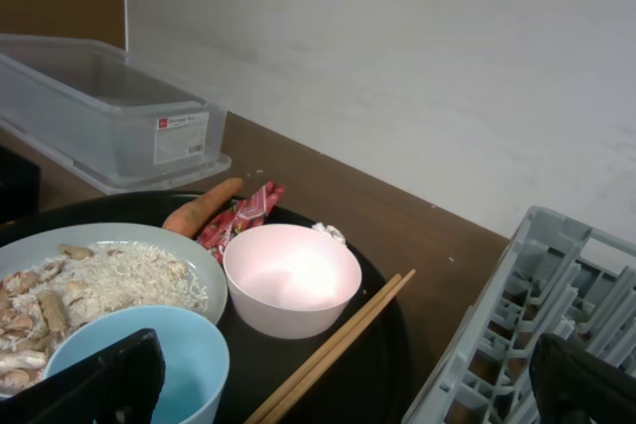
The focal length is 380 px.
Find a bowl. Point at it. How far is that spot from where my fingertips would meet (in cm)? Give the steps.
Where the fingertips would meet: pixel (340, 351), depth ≈ 9.5 cm
Bowl: pixel (291, 270), depth ≈ 38.6 cm
Forward = object depth - fingertip depth = 38.6 - 9.5 = 29.1 cm
Right of the fingertips ≈ -5.0 cm
Down from the fingertips ≈ 2.5 cm
Straight-line distance = √(forward² + right² + down²) = √(29.1² + (-5.0)² + 2.5²) = 29.6 cm
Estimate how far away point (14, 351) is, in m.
0.241
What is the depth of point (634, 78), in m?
0.478
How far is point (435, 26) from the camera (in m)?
0.580
